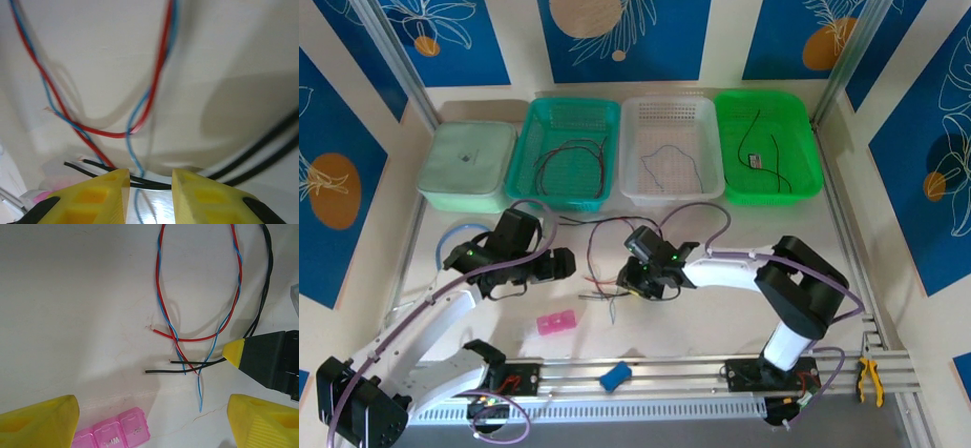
(1) alignment move for the pink pill box near (111, 431) (inches)?
Solution: left: 1.7 inches / down: 4.1 inches
(2) Distance of the pink pill box near (111, 431) from the lens (inches)?
Solution: 7.7 inches
